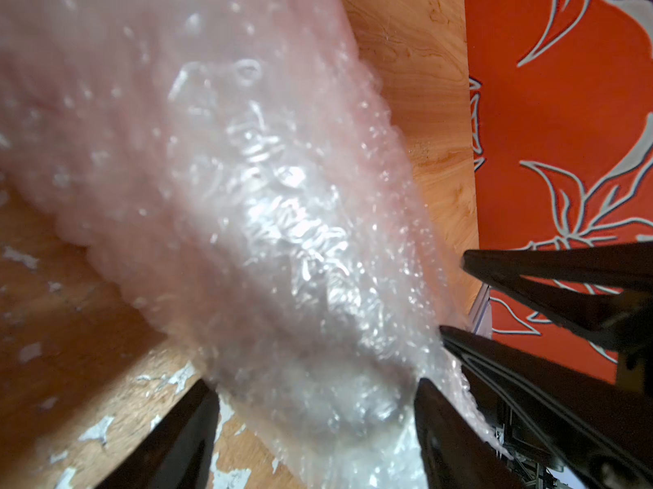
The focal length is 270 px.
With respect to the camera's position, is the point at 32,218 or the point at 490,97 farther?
the point at 490,97

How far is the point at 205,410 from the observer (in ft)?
0.292

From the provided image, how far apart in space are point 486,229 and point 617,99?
0.273m

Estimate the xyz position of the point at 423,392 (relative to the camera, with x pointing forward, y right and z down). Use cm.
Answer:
(9.1, 3.1, 4.5)

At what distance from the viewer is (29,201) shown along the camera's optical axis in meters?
0.079

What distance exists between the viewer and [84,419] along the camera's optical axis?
0.092 metres

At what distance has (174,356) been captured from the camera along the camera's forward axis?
114mm

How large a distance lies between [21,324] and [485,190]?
2.219 feet

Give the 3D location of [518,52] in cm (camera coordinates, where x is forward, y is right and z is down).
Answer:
(49.1, 34.1, -32.1)

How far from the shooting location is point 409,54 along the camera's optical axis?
0.947ft

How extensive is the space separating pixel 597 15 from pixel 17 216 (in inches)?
27.26

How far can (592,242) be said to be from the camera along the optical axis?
1.692ft

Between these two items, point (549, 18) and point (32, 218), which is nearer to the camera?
point (32, 218)

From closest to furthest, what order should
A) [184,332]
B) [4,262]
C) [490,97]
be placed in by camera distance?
[4,262], [184,332], [490,97]

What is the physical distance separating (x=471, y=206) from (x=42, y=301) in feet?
1.802

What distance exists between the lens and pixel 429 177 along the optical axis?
1.116 feet

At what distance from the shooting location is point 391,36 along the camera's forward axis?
25.8cm
